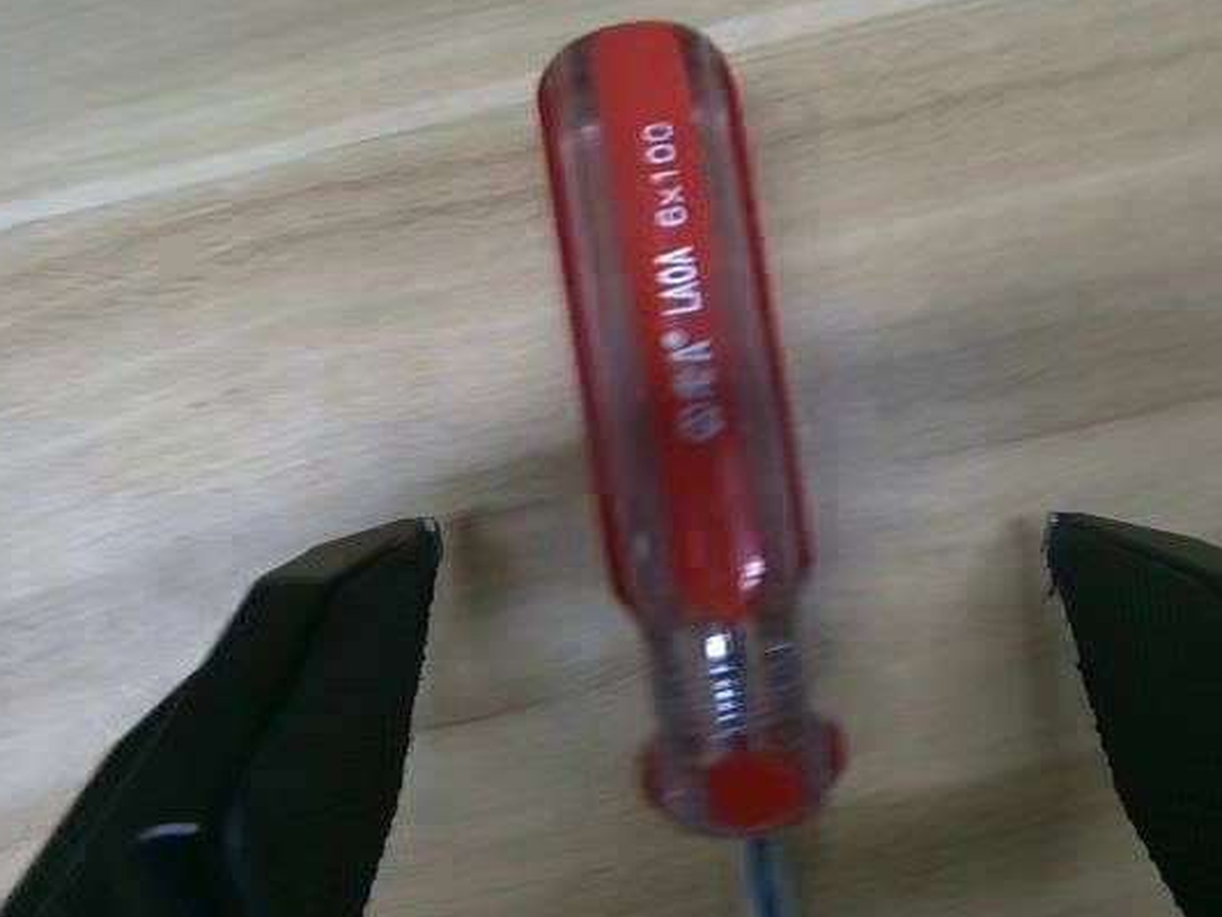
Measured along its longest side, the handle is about 0.089 m.
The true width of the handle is 0.023 m.
